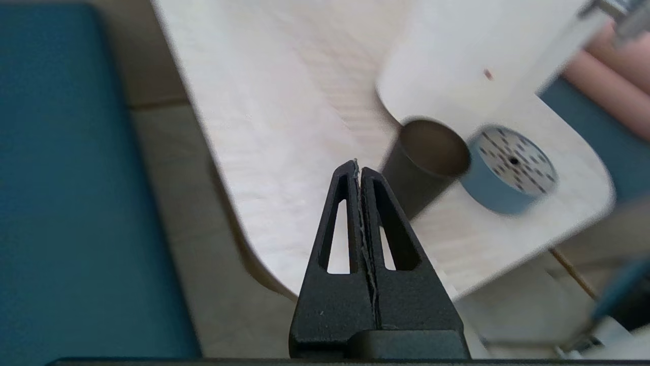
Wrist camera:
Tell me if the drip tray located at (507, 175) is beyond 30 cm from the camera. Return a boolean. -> True
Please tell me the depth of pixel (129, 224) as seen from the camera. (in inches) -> 25.8 in or so.
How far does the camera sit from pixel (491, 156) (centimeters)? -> Estimated at 44.9 cm.
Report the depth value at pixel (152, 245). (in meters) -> 0.637 m, roughly.
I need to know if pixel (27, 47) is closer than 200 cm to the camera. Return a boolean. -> True
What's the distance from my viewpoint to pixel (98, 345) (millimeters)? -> It's roughly 525 mm from the lens.
